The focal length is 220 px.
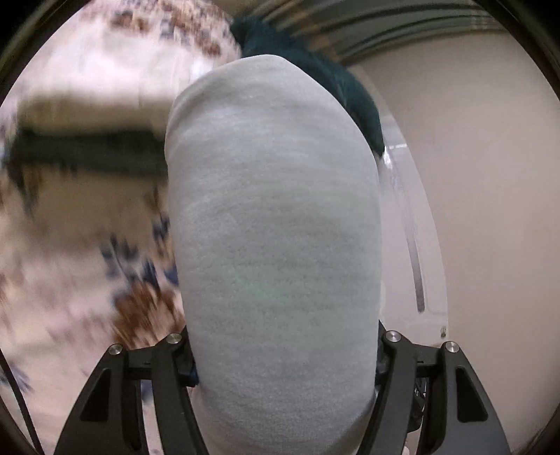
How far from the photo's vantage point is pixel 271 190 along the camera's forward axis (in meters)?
0.064

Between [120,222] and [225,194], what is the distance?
29.5 centimetres

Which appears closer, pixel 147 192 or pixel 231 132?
pixel 231 132

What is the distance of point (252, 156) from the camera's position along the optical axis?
2.59 inches

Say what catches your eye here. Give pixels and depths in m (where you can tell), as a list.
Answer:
- pale wall (490, 175)
- dark teal cloth (336, 81): 0.649 m

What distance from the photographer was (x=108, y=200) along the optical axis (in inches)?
9.28

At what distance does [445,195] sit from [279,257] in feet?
3.323

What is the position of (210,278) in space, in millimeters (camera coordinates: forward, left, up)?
(64, 23, -14)

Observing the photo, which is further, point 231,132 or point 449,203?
point 449,203

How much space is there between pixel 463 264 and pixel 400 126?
739mm

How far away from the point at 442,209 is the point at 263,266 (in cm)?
99.8

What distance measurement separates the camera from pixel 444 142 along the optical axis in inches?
28.89

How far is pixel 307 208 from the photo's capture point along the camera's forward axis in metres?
0.064

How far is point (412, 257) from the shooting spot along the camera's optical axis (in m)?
0.797

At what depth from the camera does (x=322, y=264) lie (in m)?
0.064

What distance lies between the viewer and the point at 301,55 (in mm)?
567

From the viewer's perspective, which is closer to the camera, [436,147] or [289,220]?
[289,220]

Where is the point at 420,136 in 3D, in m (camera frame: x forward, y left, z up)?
(0.810, -0.691, 0.490)
